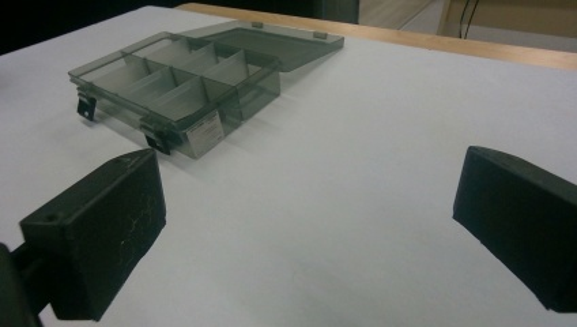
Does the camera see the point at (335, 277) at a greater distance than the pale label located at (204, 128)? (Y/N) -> N.
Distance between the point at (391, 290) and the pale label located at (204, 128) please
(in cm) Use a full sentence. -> The point at (391, 290) and the pale label located at (204, 128) are 18.3 centimeters apart.
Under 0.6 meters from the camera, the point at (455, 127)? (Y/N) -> Y.
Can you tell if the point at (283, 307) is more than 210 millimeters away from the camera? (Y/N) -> N.
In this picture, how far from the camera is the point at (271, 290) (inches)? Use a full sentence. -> Seen from the camera, the point at (271, 290) lies at a depth of 6.6 inches.
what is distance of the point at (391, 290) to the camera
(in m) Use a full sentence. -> The depth of the point at (391, 290) is 0.162 meters.
